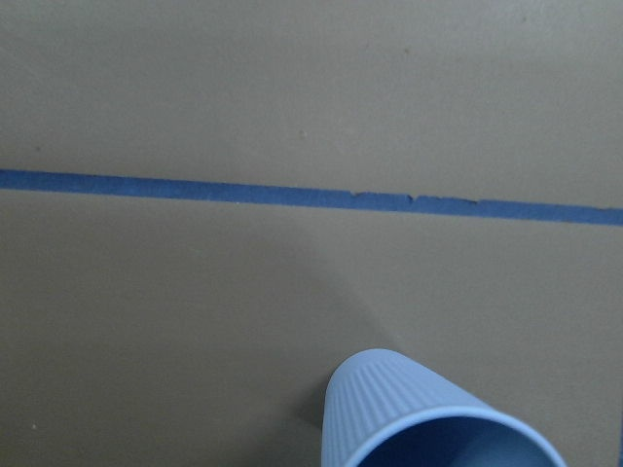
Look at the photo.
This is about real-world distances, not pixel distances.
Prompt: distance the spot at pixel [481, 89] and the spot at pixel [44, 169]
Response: The spot at pixel [481, 89] and the spot at pixel [44, 169] sit about 22.8 cm from each other.

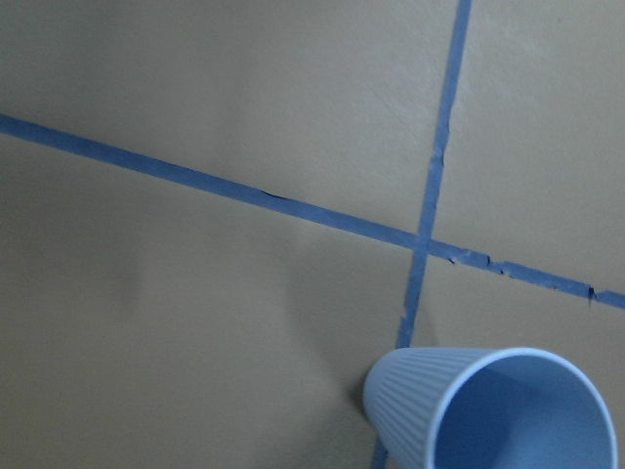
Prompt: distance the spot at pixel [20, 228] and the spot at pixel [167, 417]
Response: The spot at pixel [20, 228] and the spot at pixel [167, 417] sit about 12.6 cm from each other.

